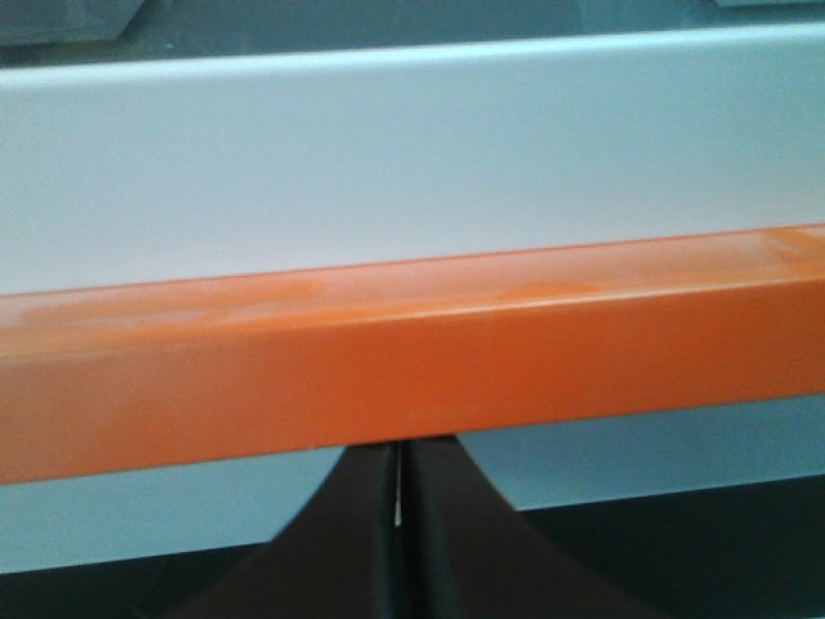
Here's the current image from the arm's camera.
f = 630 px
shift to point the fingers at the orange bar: Right by 0.2 centimetres, then up by 2.4 centimetres.
